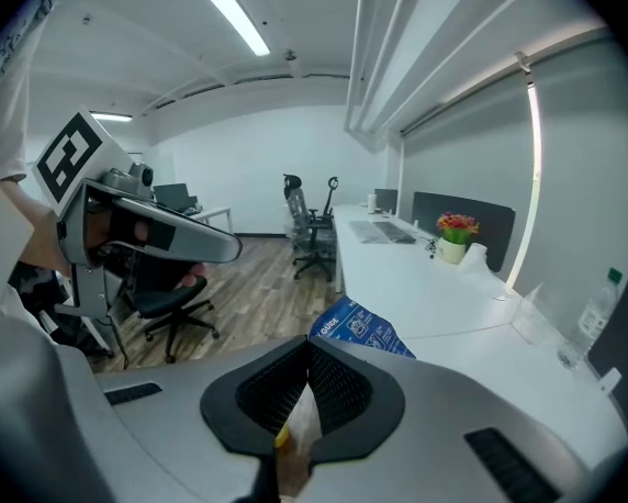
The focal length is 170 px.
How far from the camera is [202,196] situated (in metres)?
3.10

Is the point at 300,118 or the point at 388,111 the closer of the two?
the point at 388,111

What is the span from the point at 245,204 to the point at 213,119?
1943 mm

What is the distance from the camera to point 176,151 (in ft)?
9.05

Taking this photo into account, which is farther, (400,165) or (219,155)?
(219,155)

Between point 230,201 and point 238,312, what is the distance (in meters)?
2.59

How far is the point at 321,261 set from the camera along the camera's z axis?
6.665 feet

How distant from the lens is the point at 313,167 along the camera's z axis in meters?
2.77

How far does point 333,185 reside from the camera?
7.923ft

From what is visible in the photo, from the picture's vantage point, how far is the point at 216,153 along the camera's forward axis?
2.77m

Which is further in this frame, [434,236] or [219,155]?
[219,155]

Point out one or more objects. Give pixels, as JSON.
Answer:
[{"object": "blue packet", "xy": [357, 331]}]

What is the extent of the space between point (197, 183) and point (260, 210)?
161.8 cm

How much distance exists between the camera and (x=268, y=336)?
1127mm

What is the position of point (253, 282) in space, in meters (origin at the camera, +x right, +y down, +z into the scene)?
(-0.698, 0.358, 1.814)

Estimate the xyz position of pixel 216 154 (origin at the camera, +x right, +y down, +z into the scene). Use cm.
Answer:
(-192.3, -196.8, 277.4)

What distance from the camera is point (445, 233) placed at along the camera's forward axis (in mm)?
574

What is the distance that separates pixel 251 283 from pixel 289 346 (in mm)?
1872
